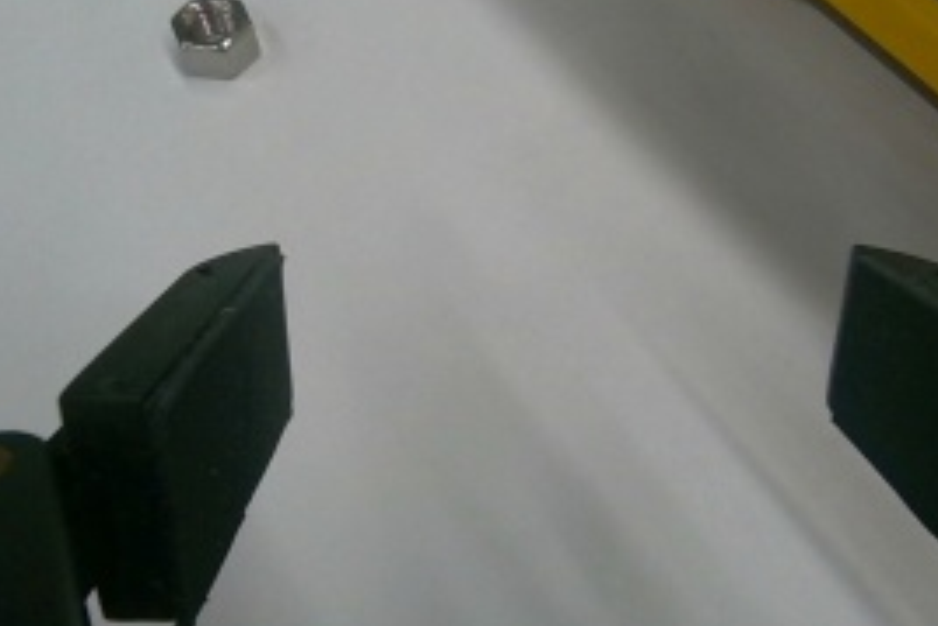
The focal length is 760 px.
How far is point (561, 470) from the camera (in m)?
0.167
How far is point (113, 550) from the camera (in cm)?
6.7
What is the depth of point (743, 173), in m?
0.207
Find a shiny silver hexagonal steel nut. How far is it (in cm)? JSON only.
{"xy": [215, 29], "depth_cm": 21.4}
